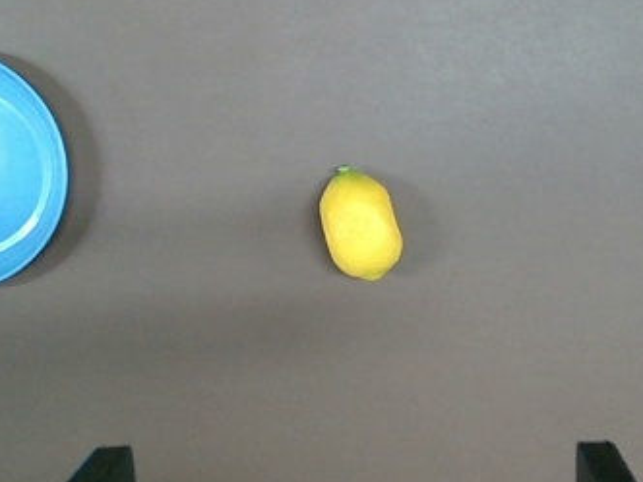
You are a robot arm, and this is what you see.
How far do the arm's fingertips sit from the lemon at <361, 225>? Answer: About 405 mm straight-line.
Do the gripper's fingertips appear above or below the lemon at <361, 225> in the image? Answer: In the image, the gripper's fingertips are below the lemon at <361, 225>.
